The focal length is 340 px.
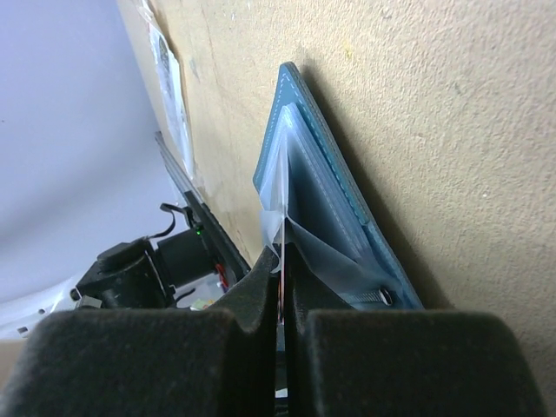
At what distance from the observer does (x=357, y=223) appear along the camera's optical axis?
110 mm

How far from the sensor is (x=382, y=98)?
8.7 cm

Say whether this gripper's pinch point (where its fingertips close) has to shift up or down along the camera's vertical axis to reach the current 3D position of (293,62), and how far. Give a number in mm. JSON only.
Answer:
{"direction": "up", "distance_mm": 69}

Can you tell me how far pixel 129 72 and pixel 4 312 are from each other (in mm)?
391

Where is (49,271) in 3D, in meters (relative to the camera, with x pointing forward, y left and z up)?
(0.656, 0.457, -0.113)

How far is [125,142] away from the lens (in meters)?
0.605

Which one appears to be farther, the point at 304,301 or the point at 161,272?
the point at 161,272

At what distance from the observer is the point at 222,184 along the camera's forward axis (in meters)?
0.298

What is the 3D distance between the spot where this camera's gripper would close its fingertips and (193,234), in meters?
0.282

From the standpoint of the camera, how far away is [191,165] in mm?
392

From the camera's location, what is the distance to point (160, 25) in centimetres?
27.8

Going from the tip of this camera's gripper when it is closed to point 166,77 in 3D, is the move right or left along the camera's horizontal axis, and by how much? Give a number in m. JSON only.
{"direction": "left", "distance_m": 0.105}

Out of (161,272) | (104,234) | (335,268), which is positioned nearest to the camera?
(335,268)

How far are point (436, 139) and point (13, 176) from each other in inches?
26.41

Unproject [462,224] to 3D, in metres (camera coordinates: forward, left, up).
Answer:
(0.080, -0.042, -0.003)

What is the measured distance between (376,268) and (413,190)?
1.22 inches

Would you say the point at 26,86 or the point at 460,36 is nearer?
the point at 460,36

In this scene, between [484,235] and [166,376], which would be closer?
[166,376]

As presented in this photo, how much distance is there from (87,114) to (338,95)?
22.83 inches

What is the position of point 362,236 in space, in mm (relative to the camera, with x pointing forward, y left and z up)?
(109, -25, -8)

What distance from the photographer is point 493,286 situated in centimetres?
7.8

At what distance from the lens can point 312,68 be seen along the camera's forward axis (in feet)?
0.362

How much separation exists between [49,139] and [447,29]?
2.104 ft

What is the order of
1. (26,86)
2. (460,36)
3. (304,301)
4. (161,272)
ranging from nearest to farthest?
1. (460,36)
2. (304,301)
3. (161,272)
4. (26,86)

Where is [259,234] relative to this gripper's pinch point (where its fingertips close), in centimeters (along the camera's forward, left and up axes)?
(10.0, 1.7, 0.1)

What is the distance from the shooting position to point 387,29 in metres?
0.077

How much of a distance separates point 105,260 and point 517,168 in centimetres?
38.3
